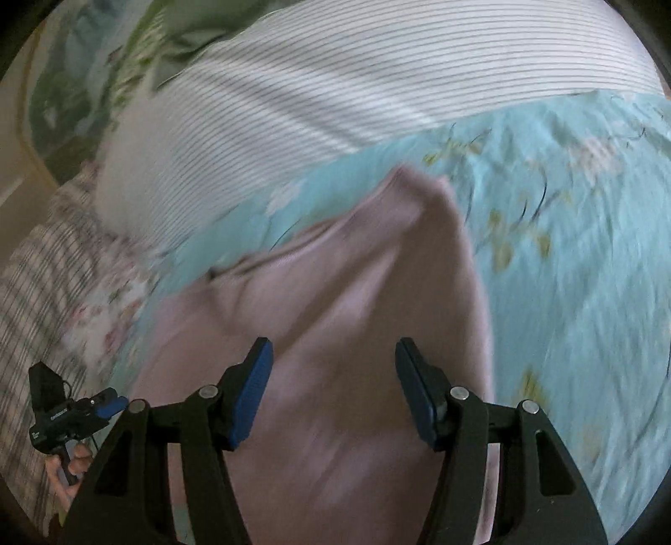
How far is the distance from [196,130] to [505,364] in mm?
456

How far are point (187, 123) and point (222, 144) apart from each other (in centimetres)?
7.4

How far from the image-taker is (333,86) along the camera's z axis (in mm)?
256

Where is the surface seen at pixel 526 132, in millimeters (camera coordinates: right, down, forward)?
(195, -144, 173)

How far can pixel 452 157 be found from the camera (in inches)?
8.46

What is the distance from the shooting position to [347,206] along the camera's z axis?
272 millimetres

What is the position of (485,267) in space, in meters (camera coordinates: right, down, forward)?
(0.096, -0.005, 0.142)

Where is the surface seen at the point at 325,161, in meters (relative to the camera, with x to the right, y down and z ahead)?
(-0.010, -0.162, 0.339)

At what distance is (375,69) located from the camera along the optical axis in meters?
0.229

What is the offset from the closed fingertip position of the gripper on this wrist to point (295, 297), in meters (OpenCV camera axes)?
(-0.032, -0.018, 0.085)

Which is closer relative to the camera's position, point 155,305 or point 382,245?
point 382,245

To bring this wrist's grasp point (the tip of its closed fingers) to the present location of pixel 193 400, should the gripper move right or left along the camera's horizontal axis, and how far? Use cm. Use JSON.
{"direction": "left", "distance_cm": 4.7}

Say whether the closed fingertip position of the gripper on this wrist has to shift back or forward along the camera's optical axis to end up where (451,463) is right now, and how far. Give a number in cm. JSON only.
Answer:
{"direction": "back", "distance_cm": 8.3}

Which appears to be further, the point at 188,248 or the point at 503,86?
the point at 188,248

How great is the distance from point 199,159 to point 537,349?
47.6 centimetres

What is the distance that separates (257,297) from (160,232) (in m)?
0.448

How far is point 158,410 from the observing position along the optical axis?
0.066 m

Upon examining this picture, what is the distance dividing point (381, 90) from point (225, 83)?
0.687 ft

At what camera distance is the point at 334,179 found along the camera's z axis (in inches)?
12.22

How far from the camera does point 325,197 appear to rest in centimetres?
30.1

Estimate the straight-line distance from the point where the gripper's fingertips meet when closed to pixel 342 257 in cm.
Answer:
9.3

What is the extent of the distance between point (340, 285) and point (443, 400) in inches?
5.03

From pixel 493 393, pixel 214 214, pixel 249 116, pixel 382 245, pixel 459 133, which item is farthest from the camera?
pixel 214 214

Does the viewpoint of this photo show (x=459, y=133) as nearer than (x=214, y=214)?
Yes

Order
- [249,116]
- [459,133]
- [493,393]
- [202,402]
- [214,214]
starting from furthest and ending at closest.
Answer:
[214,214]
[249,116]
[459,133]
[493,393]
[202,402]

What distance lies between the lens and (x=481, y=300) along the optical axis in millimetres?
125

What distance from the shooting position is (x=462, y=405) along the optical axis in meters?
0.067
